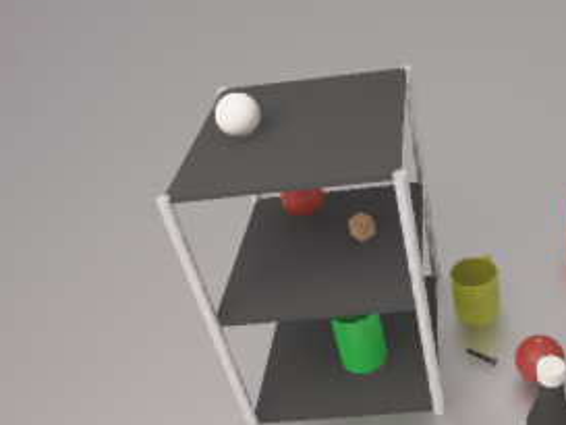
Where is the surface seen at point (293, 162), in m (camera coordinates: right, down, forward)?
(0.014, -0.060, 0.866)

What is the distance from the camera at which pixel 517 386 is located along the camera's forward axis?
1005mm

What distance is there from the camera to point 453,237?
1336mm

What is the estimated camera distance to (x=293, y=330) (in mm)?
1220

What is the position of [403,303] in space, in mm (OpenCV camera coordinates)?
(157, 120, 908)

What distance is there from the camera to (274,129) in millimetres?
952

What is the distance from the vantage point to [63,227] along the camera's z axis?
1.716 metres

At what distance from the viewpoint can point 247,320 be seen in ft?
3.149

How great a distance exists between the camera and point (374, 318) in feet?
3.458

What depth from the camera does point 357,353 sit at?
107.4 centimetres

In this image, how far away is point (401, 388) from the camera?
3.451ft
